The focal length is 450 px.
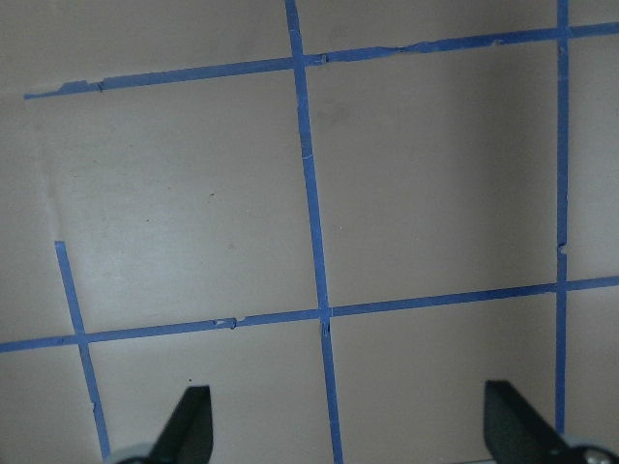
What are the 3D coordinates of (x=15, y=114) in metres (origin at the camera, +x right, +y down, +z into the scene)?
(-0.270, -0.107, 0.408)

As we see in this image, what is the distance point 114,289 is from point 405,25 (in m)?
0.37

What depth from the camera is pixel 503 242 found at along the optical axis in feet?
1.45

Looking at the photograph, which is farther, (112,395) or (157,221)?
(112,395)

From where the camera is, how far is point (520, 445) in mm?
119

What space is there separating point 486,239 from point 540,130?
0.11 m

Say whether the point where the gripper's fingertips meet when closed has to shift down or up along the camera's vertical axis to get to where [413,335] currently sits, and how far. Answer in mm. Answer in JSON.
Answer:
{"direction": "down", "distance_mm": 49}

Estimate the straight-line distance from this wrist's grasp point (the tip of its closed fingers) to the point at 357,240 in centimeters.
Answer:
28.5

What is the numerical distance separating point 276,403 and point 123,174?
0.28 meters

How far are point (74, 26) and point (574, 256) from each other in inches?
20.29

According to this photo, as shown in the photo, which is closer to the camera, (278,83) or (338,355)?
(278,83)

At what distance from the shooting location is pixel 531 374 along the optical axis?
47.3 centimetres

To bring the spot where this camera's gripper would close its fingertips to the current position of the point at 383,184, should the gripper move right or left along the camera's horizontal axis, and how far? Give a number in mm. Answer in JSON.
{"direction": "right", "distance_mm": 57}

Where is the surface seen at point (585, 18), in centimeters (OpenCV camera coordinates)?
(24.5, -19.1, 39.8)

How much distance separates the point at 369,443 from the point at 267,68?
15.69 inches

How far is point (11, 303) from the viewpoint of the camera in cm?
44.7

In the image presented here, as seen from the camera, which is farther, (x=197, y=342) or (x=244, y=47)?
(x=197, y=342)

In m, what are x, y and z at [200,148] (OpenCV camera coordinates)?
(-0.103, -0.078, 0.418)

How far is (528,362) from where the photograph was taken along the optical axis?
46.9cm

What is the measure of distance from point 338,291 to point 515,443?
32.9cm

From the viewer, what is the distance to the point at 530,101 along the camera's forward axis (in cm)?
41.3

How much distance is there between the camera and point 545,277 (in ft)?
1.48

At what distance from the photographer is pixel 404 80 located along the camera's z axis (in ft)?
1.34

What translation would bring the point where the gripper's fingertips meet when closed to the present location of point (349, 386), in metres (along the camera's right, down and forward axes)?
(0.028, 0.104, 0.312)

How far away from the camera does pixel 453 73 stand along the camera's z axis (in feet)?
1.33
